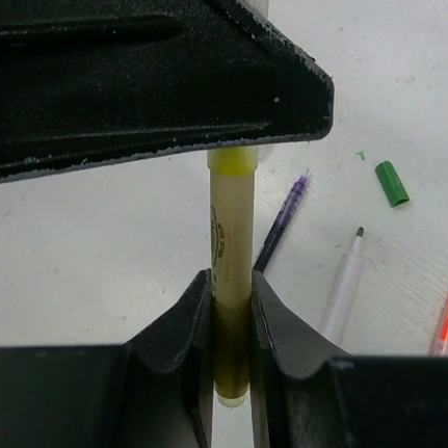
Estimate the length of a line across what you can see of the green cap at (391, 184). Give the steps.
Physical size: about 3.2 cm
Opposite edges: (380, 162), (401, 204)
Size in pixels = sqrt((401 - 380)^2 + (204 - 162)^2) = 47 px
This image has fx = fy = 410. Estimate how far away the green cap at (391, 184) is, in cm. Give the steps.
Depth = focal length * physical size / size in pixels = 410 * 3.2 / 47 = 27.9 cm
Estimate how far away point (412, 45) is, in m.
0.31
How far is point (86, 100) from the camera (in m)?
0.08
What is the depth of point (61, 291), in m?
0.36
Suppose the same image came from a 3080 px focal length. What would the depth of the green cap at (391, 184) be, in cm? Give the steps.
Depth = focal length * physical size / size in pixels = 3080 * 3.2 / 47 = 209.7 cm
